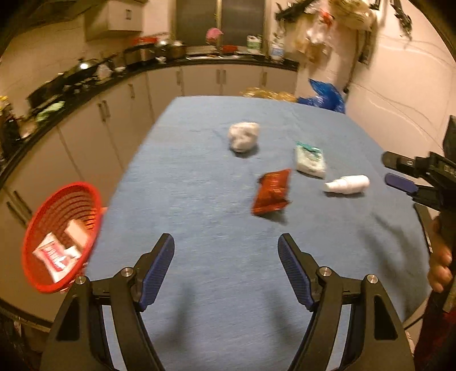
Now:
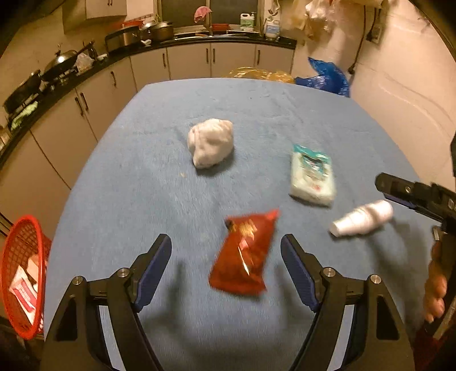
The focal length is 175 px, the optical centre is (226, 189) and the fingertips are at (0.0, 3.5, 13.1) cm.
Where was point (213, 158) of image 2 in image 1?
[247, 145]
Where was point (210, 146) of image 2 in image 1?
[246, 137]
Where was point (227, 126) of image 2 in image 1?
[256, 126]
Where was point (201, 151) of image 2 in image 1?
[240, 140]
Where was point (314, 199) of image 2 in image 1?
[312, 172]
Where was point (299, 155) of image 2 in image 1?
[300, 147]
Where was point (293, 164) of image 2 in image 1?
[297, 151]
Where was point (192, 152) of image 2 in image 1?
[232, 141]
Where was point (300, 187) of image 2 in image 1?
[302, 163]
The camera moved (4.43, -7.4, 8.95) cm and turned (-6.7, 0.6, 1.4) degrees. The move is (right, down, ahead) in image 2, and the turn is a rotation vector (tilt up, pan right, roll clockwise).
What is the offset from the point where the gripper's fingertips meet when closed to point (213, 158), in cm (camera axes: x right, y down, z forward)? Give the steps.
In image 1: (247, 145)
Lens distortion: small
Corrected for the turn = (247, 145) rotated by (6.7, -0.6, -1.4) degrees = (245, 122)
Parallax in y = 122 - 158 = -36 px
Pixels from centre = 122 - 189 = -67 px
Depth = (focal length * move down - pixels from centre * move ahead) / parallax = (175 * (-7.4) - (-67) * 8.95) / (-36) = (-1295 - (-599.65)) / (-36) = -695.35 / (-36) = 19.3 cm
Right of the camera = (x - centre x) * depth / focal length = (213 - 226) * 19.3 / 175 = -1.4 cm
Down from the camera = (y - centre y) * depth / focal length = (158 - 189) * 19.3 / 175 = -3.4 cm
From the fingertips = (right, down, depth) - fingertips = (-1.4, -3.4, 19.3) - (0.0, 3.5, 13.1) = (-1.4, -6.9, 6.2) cm
Between the fingers? no
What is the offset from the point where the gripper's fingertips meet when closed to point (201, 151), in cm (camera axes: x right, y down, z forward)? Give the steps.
In image 1: (240, 140)
Lens distortion: small
Corrected for the turn = (240, 140) rotated by (6.7, -0.6, -1.4) degrees = (237, 117)
Parallax in x = 237 - 201 = 36 px
Pixels from centre = 237 - 226 = 11 px
Depth = (focal length * move right - pixels from centre * move ahead) / parallax = (175 * 4.43 - 11 * 8.95) / 36 = (775.25 - 98.45) / 36 = 676.8 / 36 = 18.8 cm
Right of the camera = (x - centre x) * depth / focal length = (201 - 226) * 18.8 / 175 = -2.7 cm
Down from the camera = (y - centre y) * depth / focal length = (151 - 189) * 18.8 / 175 = -4.1 cm
From the fingertips = (right, down, depth) - fingertips = (-2.7, -4.1, 18.8) - (0.0, 3.5, 13.1) = (-2.7, -7.6, 5.7) cm
Between the fingers? no
